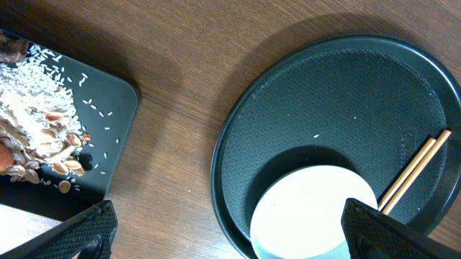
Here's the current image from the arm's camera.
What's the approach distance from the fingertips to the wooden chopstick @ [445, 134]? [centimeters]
23
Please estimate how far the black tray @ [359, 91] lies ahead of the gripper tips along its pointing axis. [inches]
9
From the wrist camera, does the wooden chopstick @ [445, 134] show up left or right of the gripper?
right
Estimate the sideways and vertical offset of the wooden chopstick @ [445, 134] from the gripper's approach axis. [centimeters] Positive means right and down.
(+31, +8)
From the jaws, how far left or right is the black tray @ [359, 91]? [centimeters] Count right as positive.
+17
